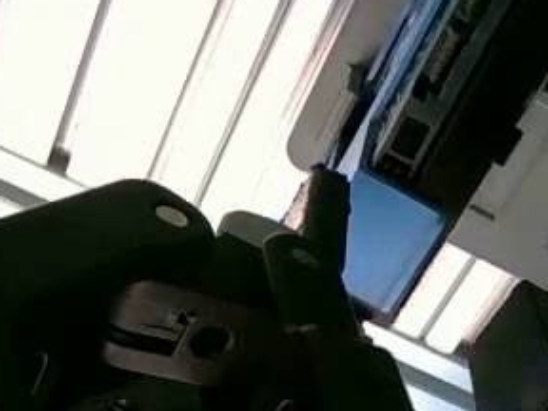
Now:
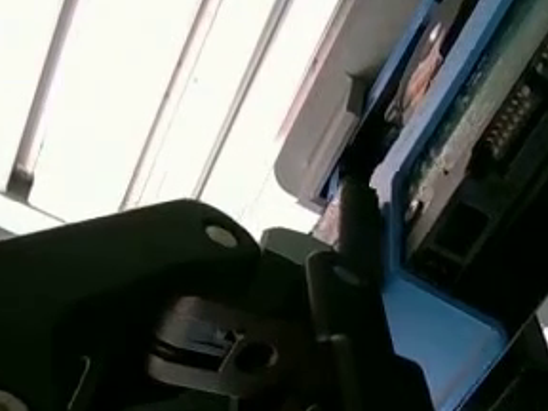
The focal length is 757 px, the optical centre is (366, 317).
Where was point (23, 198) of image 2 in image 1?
[62, 172]
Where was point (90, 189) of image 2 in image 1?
[121, 163]
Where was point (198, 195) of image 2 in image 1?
[213, 167]
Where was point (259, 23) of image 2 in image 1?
[269, 15]
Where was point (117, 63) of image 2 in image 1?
[146, 51]
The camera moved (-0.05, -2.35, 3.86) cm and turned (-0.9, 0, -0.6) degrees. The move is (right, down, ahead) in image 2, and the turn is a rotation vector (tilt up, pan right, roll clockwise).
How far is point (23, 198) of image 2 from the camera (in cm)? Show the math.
Match in image 1: (62, 172)
Lens distortion: small
With the camera's turn undone = (62, 172) rotated by (0.9, 0, 0.6) degrees = (63, 156)
Parallax in y = 156 - 198 = -42 px
Pixels from centre = 156 - 317 = -161 px
Depth = (focal length * move down - pixels from centre * move ahead) / parallax = (757 * (-2.35) - (-161) * 3.86) / (-42) = (-1778.95 - (-621.46)) / (-42) = -1157.49 / (-42) = 27.6 cm
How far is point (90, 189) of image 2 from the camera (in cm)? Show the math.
Match in image 1: (121, 163)
Lens distortion: small
With the camera's turn undone = (121, 163) rotated by (0.9, 0, 0.6) degrees = (122, 148)
Parallax in y = 148 - 189 = -41 px
Pixels from centre = 148 - 317 = -169 px
Depth = (focal length * move down - pixels from centre * move ahead) / parallax = (757 * (-2.35) - (-169) * 3.86) / (-41) = (-1778.95 - (-652.34)) / (-41) = -1126.61 / (-41) = 27.5 cm
